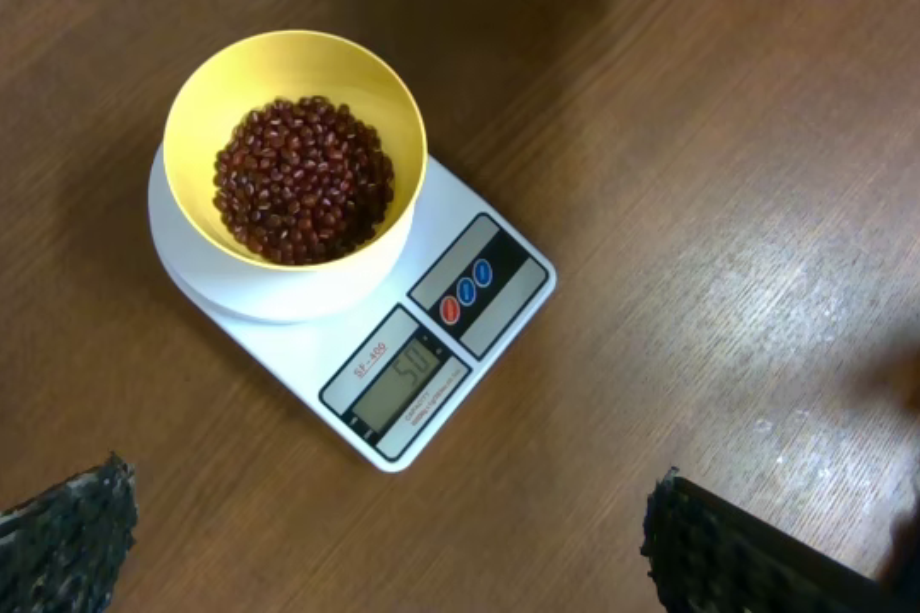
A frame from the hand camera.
<question>For someone looking through this camera's viewfinder, is the pale-yellow bowl located at (x=290, y=65) on their left or right?</question>
<answer>left</answer>
<question>If the pale-yellow bowl located at (x=290, y=65) were pushed sideways toward the image's nearest edge, would it go left or right?</question>
<answer>left</answer>
